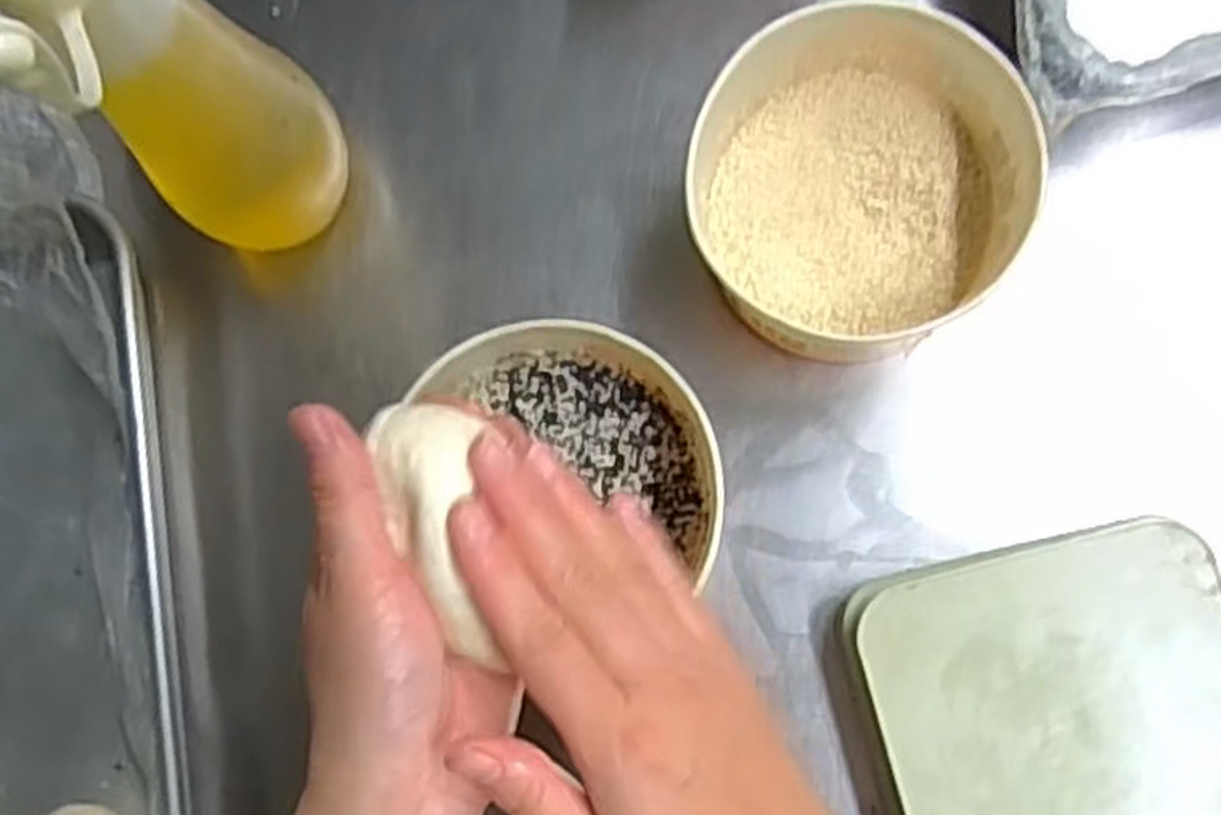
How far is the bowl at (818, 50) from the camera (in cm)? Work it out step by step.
Opposite edges: (684, 172), (1047, 172)
True size ≈ 14.7 cm
Apparent size = 1047 - 684 = 363 px
Focal length ≈ 1090 px
Depth = focal length * true size / apparent size = 1090 * 14.7 / 363 = 44.1 cm
